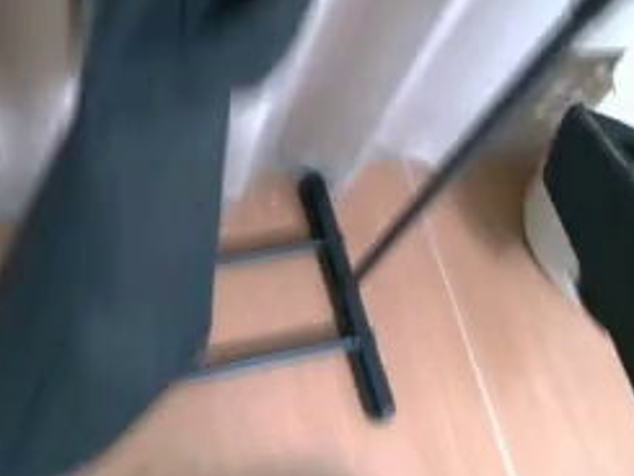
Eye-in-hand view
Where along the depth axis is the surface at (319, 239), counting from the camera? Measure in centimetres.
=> Somewhere near 143.8 cm.
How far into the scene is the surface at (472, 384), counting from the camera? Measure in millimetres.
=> Estimated at 1411 mm.
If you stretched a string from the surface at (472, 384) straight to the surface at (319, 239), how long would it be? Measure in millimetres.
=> roughly 331 mm
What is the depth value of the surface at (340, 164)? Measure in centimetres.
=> Approximately 140.6 cm.
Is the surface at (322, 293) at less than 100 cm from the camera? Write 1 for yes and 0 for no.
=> 0
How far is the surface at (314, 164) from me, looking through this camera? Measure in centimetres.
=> The depth is 143.0 cm.
